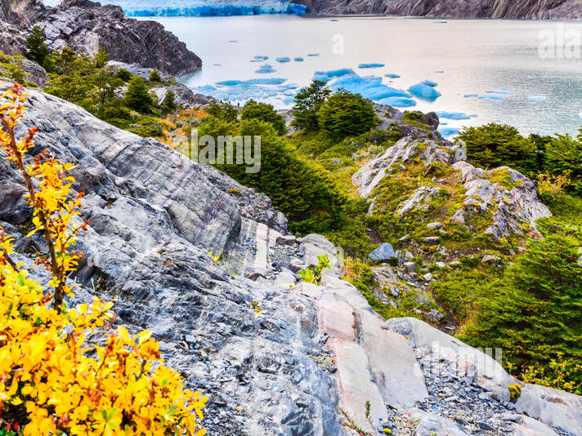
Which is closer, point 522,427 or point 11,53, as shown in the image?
point 522,427

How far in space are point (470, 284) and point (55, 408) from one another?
16.2m

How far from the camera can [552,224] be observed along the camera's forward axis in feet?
68.2

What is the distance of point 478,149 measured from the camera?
97.7 ft

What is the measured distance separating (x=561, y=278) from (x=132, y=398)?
1290 cm

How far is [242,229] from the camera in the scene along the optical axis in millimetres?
11932

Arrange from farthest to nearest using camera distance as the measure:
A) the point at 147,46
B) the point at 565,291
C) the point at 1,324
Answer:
the point at 147,46, the point at 565,291, the point at 1,324

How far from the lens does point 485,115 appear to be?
151 ft

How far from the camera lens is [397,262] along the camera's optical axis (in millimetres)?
17540

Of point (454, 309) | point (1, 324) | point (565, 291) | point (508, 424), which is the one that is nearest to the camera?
point (1, 324)

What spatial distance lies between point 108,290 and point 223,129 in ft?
50.0

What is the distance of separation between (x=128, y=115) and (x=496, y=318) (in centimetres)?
2144

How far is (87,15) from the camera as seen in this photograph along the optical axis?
64.3 metres

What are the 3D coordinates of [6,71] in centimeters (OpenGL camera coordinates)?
(-1925, 994, -2436)

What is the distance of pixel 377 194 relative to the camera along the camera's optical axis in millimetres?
22235

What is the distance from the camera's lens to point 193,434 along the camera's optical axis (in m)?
2.28

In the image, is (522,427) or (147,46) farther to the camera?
(147,46)

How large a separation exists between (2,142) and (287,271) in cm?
913

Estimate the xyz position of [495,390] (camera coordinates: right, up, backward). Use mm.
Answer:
(3839, -3331, -9259)

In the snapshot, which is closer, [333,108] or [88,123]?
[88,123]

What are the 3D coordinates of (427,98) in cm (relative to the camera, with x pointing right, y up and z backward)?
(1597, 1485, -5345)

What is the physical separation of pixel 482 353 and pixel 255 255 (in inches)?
222

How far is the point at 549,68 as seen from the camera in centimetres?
6384
